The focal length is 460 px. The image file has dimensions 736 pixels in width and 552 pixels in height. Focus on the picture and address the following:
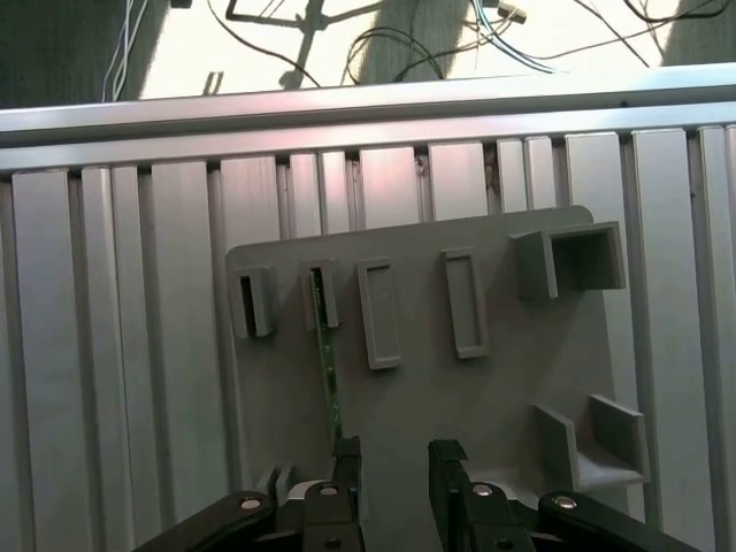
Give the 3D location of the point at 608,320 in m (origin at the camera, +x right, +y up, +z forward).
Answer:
(0.138, -0.021, 0.258)

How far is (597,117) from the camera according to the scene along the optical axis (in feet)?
0.855

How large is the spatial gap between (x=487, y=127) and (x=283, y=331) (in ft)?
0.535

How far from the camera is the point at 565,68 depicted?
1.101m

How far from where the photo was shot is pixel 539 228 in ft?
0.825

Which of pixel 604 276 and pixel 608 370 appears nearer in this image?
pixel 604 276

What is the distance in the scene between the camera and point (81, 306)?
10.13 inches

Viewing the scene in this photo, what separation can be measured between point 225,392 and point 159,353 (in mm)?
44

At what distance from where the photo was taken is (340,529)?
98 millimetres

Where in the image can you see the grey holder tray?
(495, 392)

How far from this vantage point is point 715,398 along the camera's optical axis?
26.0 cm

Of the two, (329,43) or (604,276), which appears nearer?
(604,276)

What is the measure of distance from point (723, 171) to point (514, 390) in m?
0.177

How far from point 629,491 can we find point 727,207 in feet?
0.569

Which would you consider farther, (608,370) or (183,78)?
(183,78)

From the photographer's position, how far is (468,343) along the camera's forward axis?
0.241 metres

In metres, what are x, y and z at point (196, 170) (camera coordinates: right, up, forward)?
(-0.097, 0.064, 0.259)

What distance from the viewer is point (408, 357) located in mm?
250
